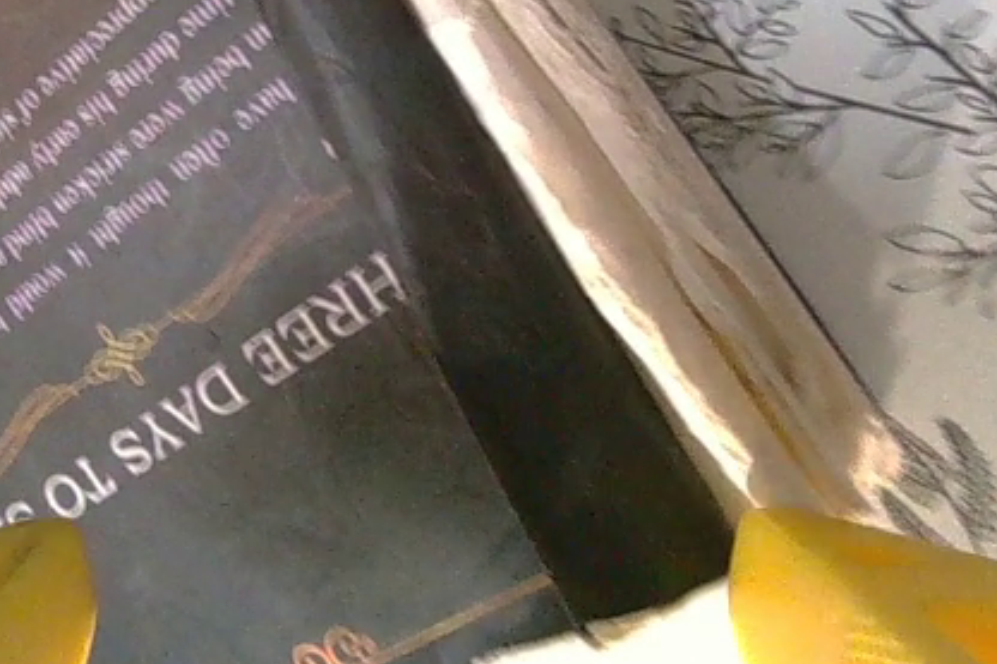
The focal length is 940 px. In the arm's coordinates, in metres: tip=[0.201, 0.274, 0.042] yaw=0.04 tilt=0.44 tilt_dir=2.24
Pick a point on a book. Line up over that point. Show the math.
Book: pixel (97, 166)
Where the gripper would land: (458, 475)
Error right in the picture ≈ -0.048 m
Error up in the picture ≈ 0.038 m
Picture right, in the arm's axes = (cos(yaw), sin(yaw)) = (cos(0.04), sin(0.04)) = (0.999, 0.040)
Picture up, in the arm's axes = (-sin(yaw), cos(yaw)) = (-0.040, 0.999)
Move = error right × picture right + error up × picture up = -0.048 × (0.999, 0.040) + 0.038 × (-0.040, 0.999) = (-0.049, 0.036) m
New position = tip + move = (0.201, 0.274) + (-0.049, 0.036) = (0.152, 0.310) m
Distance to move = √((-0.049)² + 0.036²) = 0.061 m
Already lined up (within 0.02 m)? 0.061 ≥ 0.02, so no
